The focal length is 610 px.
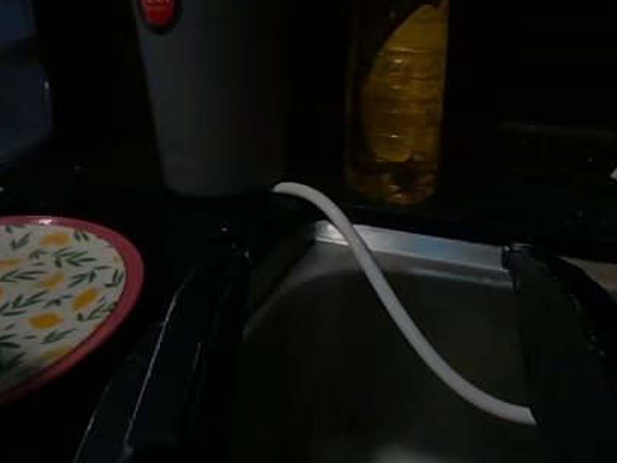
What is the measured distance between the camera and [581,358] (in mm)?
81

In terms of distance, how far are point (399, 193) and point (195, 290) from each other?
0.424 m

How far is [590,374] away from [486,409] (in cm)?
37.9

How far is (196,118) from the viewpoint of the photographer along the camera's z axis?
470 millimetres

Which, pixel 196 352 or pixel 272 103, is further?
pixel 272 103

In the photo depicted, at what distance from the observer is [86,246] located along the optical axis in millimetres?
406

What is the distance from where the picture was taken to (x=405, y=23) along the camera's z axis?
1.457 ft

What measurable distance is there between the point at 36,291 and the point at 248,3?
0.795 feet

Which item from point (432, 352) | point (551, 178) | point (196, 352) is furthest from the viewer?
point (551, 178)

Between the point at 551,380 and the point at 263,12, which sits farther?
the point at 263,12

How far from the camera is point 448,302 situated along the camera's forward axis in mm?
460

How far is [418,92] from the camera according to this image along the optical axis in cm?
46.5

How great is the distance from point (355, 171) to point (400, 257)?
0.092m

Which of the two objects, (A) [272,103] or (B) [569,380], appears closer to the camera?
(B) [569,380]

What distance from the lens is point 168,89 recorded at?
0.470 m

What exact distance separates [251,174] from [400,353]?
183 mm

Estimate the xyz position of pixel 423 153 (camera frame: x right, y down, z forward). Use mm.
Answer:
(91, -63, 482)

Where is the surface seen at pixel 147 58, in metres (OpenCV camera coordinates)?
(-0.127, -0.136, 0.471)

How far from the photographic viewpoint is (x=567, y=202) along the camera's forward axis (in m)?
0.482

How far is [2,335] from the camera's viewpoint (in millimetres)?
333

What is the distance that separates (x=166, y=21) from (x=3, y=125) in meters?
0.243

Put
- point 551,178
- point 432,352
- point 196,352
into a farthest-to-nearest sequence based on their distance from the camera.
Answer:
point 551,178 → point 432,352 → point 196,352

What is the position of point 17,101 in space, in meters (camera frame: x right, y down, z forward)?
(-0.282, -0.126, 0.589)
